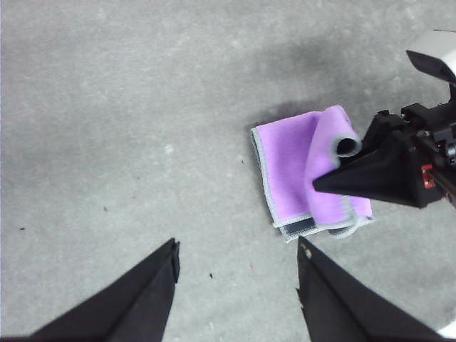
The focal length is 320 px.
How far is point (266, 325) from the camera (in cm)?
34.3
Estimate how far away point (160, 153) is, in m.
0.34
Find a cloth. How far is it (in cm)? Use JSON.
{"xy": [300, 147], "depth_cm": 35.5}
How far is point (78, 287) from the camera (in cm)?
30.7
